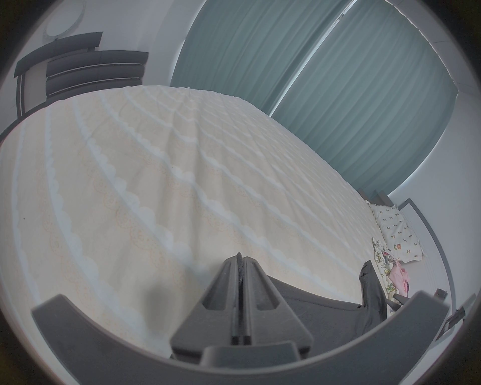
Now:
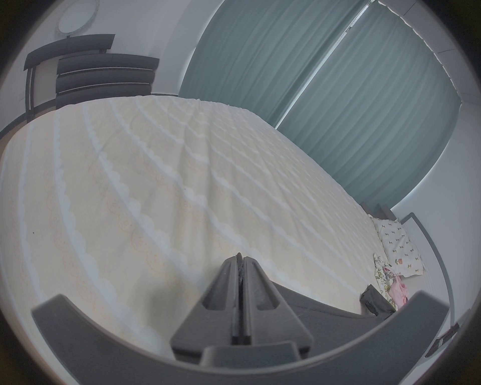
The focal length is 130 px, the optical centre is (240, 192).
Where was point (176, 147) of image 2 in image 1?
[164, 130]
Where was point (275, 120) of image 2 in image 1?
[268, 108]
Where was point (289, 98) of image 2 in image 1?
[282, 85]
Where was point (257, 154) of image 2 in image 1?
[249, 137]
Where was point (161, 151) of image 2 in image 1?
[149, 134]
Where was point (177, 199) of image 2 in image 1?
[164, 176]
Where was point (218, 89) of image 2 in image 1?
[209, 79]
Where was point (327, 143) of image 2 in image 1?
[322, 130]
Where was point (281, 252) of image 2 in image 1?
[276, 230]
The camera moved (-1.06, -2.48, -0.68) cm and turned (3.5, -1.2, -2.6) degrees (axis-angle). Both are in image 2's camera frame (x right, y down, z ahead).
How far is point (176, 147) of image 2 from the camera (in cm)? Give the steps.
Same point in image 1: (164, 130)
Lens distortion: too large to triangulate
Depth by eye ≈ 24.0 cm
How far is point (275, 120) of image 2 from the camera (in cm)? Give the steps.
Same point in image 1: (268, 108)
Lens distortion: too large to triangulate
Depth by eye ≈ 130.3 cm
